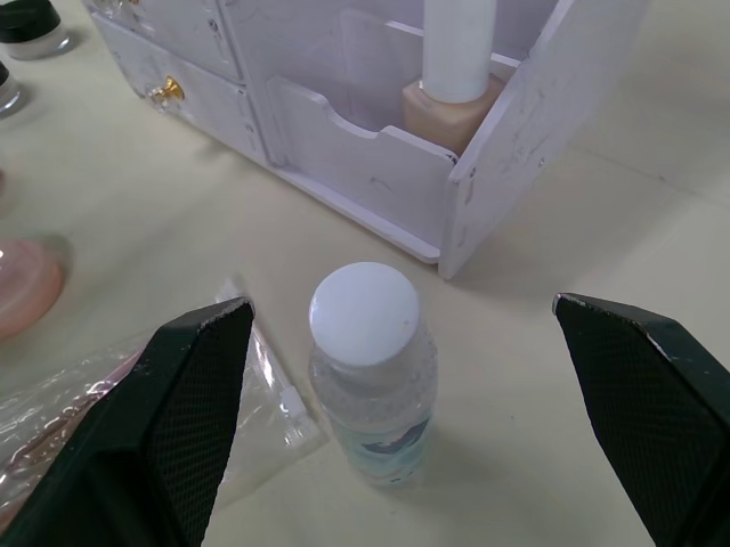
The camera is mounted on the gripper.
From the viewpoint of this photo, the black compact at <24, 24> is 359 mm away.
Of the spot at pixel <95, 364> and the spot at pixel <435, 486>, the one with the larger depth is the spot at pixel <95, 364>.
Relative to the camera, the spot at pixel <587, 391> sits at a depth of 91 mm.
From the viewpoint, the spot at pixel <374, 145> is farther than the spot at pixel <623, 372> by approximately 111 mm.
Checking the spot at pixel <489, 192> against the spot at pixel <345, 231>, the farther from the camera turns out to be the spot at pixel <345, 231>.
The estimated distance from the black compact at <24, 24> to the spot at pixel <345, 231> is 341 mm.
